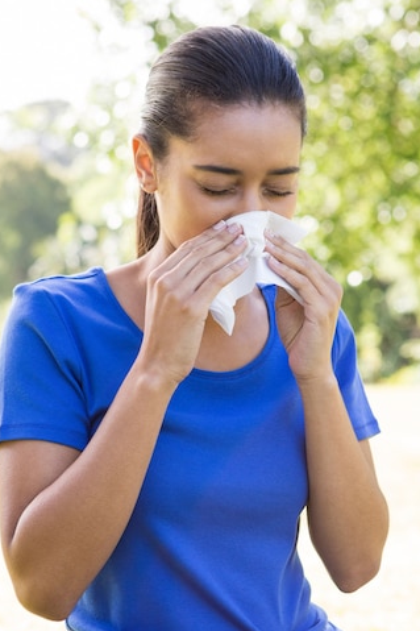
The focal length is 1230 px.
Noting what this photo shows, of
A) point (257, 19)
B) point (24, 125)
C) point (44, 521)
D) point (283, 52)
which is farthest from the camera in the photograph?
point (24, 125)

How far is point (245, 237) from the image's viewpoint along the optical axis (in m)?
2.26

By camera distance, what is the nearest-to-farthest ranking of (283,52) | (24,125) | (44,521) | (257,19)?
(44,521), (283,52), (257,19), (24,125)

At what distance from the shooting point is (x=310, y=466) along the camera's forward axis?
2.37m

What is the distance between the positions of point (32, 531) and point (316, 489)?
587 millimetres

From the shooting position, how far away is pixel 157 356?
2.16m

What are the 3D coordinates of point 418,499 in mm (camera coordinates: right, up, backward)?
(1756, -1556, -10318)

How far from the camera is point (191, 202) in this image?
2320 millimetres

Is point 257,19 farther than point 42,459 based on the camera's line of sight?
Yes

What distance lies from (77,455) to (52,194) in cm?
4760

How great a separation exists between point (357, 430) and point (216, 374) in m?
0.37

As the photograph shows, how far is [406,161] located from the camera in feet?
32.4

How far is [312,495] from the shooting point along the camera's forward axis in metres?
2.39

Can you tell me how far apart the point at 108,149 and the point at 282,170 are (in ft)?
23.1

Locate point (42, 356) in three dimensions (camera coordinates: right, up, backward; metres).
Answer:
(-0.31, -0.07, -2.25)

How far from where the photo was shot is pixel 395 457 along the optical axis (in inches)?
525

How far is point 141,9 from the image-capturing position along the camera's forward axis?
876cm

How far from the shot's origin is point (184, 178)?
233 centimetres

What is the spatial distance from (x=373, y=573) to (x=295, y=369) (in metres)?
0.48

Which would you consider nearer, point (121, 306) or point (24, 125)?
point (121, 306)

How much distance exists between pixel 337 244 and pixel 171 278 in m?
7.89

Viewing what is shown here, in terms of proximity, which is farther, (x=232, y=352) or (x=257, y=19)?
(x=257, y=19)

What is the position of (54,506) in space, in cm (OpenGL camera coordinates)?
(-27, -33, -209)
